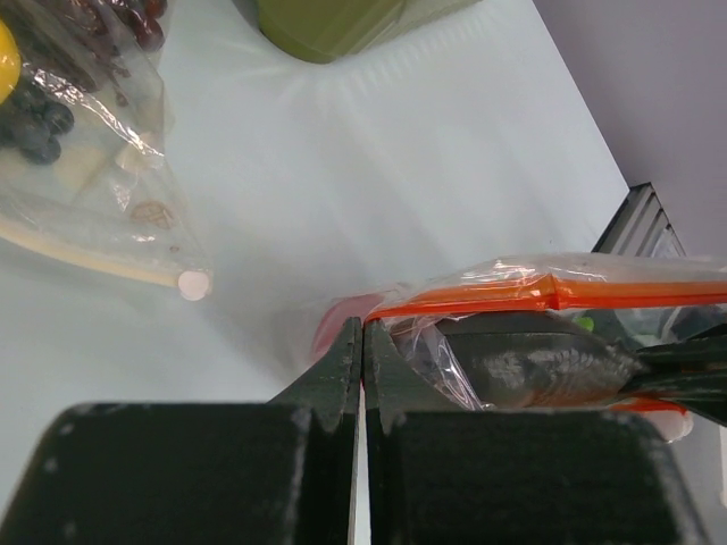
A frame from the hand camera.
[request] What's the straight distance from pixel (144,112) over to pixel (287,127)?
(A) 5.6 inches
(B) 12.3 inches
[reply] A
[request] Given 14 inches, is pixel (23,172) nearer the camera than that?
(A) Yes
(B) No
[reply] A
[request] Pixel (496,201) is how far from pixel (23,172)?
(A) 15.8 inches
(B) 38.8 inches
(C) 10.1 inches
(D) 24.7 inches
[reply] A
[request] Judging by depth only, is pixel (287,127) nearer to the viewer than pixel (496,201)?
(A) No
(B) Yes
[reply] B
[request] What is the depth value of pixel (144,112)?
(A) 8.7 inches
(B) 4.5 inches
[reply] A
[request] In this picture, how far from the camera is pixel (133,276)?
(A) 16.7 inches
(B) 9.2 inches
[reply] B
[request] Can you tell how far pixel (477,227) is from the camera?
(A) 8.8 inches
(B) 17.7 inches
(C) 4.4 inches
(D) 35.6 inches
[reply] B
